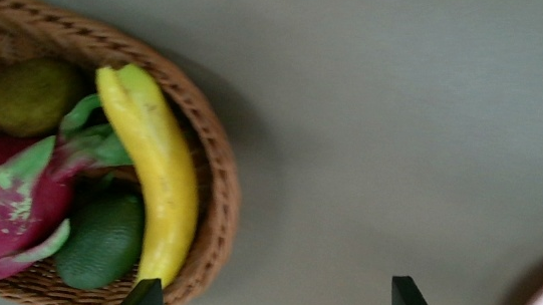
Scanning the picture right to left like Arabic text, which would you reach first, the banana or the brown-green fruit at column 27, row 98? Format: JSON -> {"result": "the banana"}
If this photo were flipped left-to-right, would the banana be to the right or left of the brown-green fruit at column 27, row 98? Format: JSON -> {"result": "left"}
